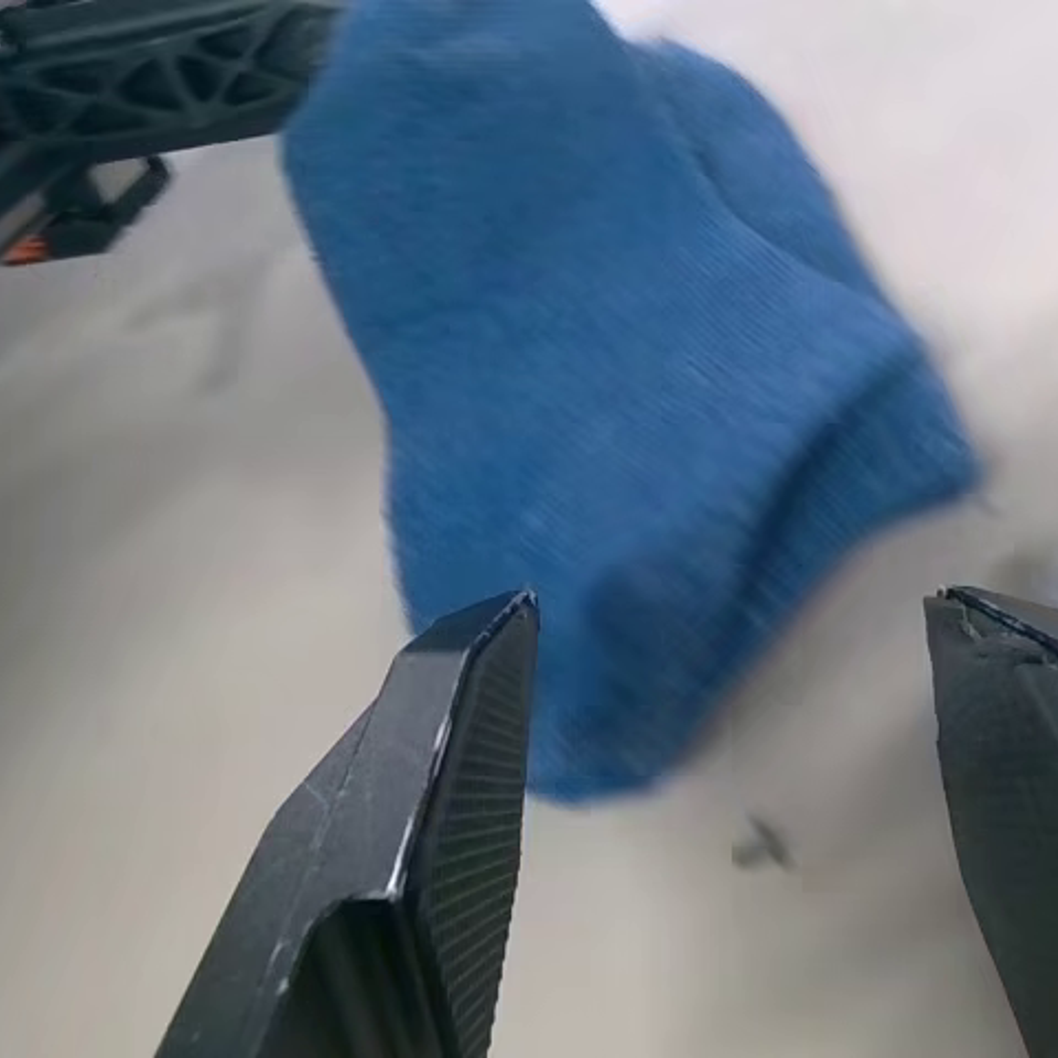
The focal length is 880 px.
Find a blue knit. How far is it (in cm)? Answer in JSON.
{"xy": [657, 408], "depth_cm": 13.8}
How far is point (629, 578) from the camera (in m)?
0.12
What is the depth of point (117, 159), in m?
0.17
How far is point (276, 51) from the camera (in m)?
0.17
